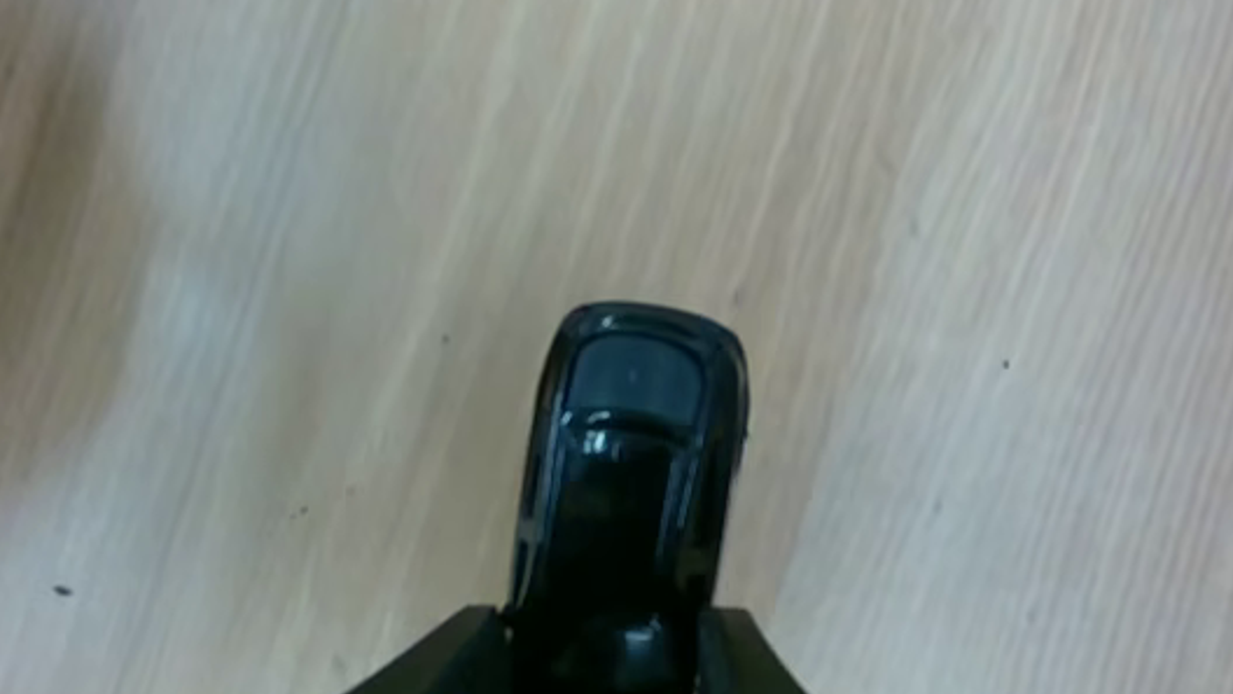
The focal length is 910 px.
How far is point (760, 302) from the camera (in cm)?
16.8
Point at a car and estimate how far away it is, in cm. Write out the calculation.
Position in the image: (627, 531)
Edges: (517, 528), (716, 566)
Size in the image = √((716 - 517)² + (566 - 528)²) = 203 px
Physical size ≈ 2.7 cm
Depth = focal length × physical size / size in the image = 910 × 2.7 / 203 = 12.1 cm
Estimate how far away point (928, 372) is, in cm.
17.1
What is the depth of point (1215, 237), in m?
0.176
